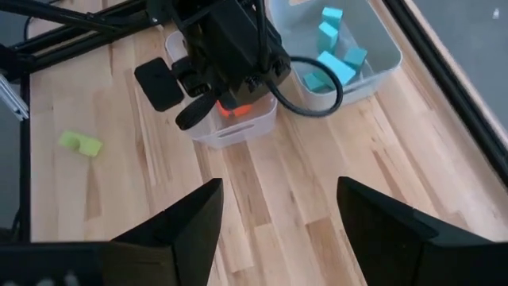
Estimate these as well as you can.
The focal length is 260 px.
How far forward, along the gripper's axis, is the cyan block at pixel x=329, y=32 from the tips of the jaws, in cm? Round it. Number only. 34
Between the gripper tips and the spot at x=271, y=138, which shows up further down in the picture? the gripper tips
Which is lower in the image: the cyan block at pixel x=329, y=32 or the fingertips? the fingertips
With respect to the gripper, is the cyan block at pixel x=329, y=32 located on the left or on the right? right
